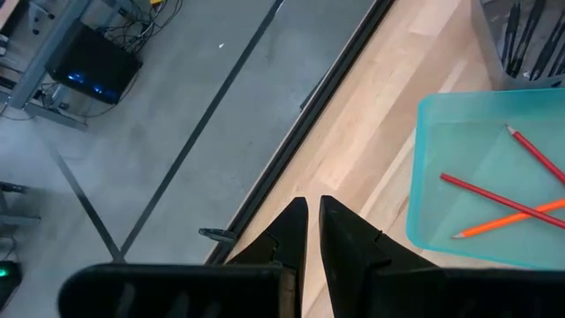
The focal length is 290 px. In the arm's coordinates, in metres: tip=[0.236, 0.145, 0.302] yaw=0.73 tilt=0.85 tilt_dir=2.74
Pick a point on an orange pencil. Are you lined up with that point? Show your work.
Orange pencil: at (500, 222)
Spot straight below the gripper: (401, 260)
Offset right in the picture ≈ 0.118 m
Offset up in the picture ≈ 0.039 m
Picture right, in the arm's axes = (cos(yaw), sin(yaw)) = (cos(0.73), sin(0.73)) = (0.745, 0.667)
Picture up, in the arm's axes = (-sin(yaw), cos(yaw)) = (-0.667, 0.745)
Move = offset right × picture right + offset up × picture up = 0.118 × (0.745, 0.667) + 0.039 × (-0.667, 0.745) = (0.062, 0.108) m
Target = tip + move = (0.236, 0.145) + (0.062, 0.108) = (0.298, 0.253) m
Distance to move = √(0.062² + 0.108²) = 0.125 m
Lined up (within 0.02 m)? 0.125 ≥ 0.02, so no
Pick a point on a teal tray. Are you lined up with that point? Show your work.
Teal tray: at (468, 148)
Spot straight below the gripper: (401, 260)
Offset right in the picture ≈ 0.106 m
Offset up in the picture ≈ 0.138 m
Picture right, in the arm's axes = (cos(yaw), sin(yaw)) = (cos(0.73), sin(0.73)) = (0.745, 0.667)
Picture up, in the arm's axes = (-sin(yaw), cos(yaw)) = (-0.667, 0.745)
Move = offset right × picture right + offset up × picture up = 0.106 × (0.745, 0.667) + 0.138 × (-0.667, 0.745) = (-0.013, 0.174) m
Target = tip + move = (0.236, 0.145) + (-0.013, 0.174) = (0.223, 0.319) m
Distance to move = √((-0.013)² + 0.174²) = 0.174 m
Lined up (within 0.02 m)? 0.174 ≥ 0.02, so no
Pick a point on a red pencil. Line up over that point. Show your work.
Red pencil: at (546, 217)
Spot straight below the gripper: (401, 260)
Offset right in the picture ≈ 0.161 m
Offset up in the picture ≈ 0.040 m
Picture right, in the arm's axes = (cos(yaw), sin(yaw)) = (cos(0.73), sin(0.73)) = (0.745, 0.667)
Picture up, in the arm's axes = (-sin(yaw), cos(yaw)) = (-0.667, 0.745)
Move = offset right × picture right + offset up × picture up = 0.161 × (0.745, 0.667) + 0.040 × (-0.667, 0.745) = (0.093, 0.137) m
Target = tip + move = (0.236, 0.145) + (0.093, 0.137) = (0.329, 0.282) m
Distance to move = √(0.093² + 0.137²) = 0.166 m
Already lined up (within 0.02 m)? 0.166 ≥ 0.02, so no
